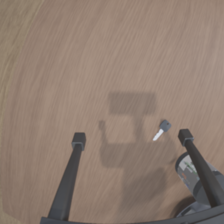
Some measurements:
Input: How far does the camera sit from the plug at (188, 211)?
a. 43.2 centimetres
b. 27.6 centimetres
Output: b. 27.6 centimetres
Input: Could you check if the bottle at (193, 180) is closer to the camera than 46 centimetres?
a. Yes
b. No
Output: a. Yes
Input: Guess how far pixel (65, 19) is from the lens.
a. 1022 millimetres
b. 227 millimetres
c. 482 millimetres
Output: b. 227 millimetres
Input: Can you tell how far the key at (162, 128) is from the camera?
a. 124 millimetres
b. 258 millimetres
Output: b. 258 millimetres
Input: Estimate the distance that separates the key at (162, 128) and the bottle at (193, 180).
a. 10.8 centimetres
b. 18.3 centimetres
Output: a. 10.8 centimetres
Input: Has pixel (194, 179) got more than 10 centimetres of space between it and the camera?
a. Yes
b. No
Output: a. Yes
